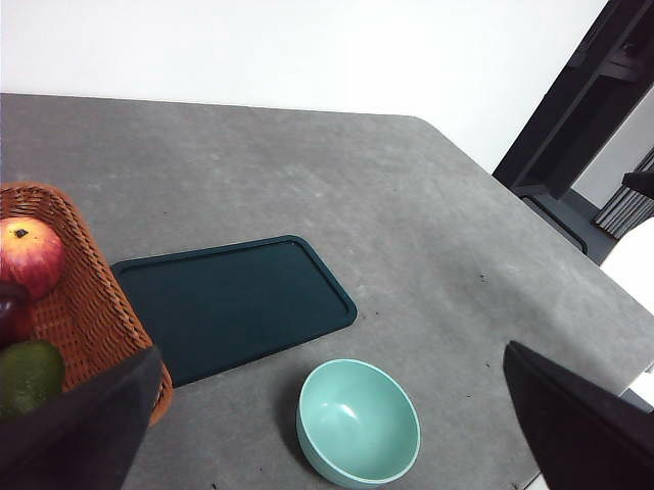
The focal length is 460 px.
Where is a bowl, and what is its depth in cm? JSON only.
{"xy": [358, 423], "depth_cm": 47.2}
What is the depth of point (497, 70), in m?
1.29
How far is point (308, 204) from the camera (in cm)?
75.0
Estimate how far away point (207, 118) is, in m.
0.83
